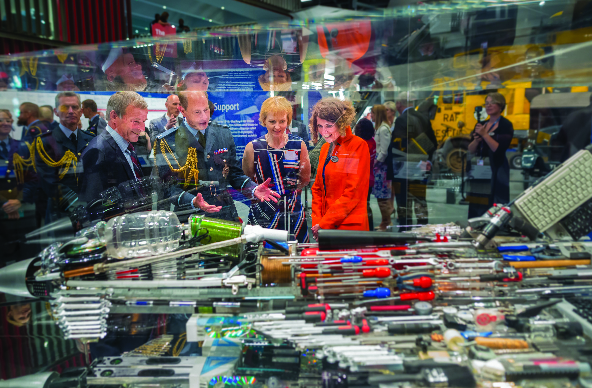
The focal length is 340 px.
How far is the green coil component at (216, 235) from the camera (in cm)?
154.1
